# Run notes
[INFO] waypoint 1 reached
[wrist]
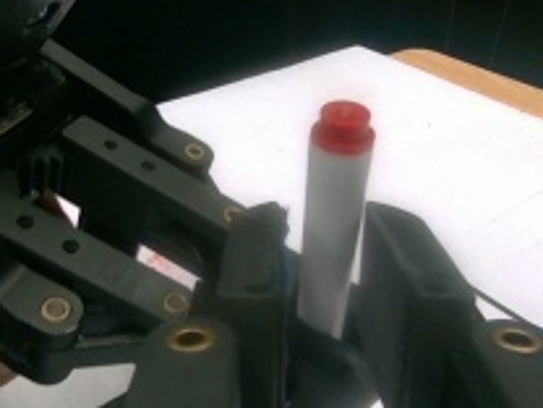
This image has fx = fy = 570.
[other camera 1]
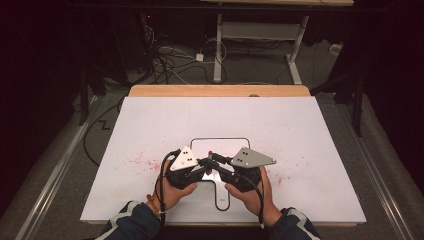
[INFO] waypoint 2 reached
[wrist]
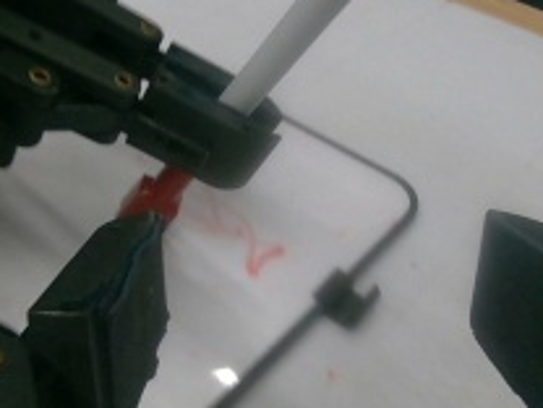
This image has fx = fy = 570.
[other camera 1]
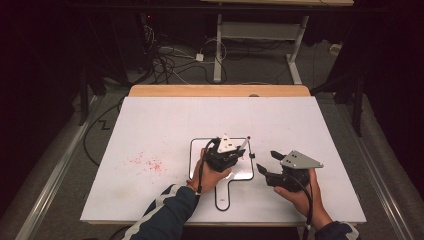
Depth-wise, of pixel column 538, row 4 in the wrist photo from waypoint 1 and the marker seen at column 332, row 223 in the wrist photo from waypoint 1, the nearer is the marker seen at column 332, row 223 in the wrist photo from waypoint 1.
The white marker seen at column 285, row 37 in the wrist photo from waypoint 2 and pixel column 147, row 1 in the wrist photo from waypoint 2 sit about 25.0 cm from each other.
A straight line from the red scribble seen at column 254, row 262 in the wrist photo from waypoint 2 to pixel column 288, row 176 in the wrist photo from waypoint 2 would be 5.4 cm long.
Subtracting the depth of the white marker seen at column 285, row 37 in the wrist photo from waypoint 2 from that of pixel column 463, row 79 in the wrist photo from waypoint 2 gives 18.6 cm.
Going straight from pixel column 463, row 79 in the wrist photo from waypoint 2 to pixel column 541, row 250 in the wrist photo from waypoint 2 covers 27.2 cm.
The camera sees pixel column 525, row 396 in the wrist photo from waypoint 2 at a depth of 8.7 cm.
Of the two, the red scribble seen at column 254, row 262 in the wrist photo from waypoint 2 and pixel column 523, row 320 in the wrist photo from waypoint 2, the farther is the red scribble seen at column 254, row 262 in the wrist photo from waypoint 2.
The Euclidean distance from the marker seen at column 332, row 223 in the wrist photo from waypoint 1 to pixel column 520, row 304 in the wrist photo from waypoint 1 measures 22.7 cm.
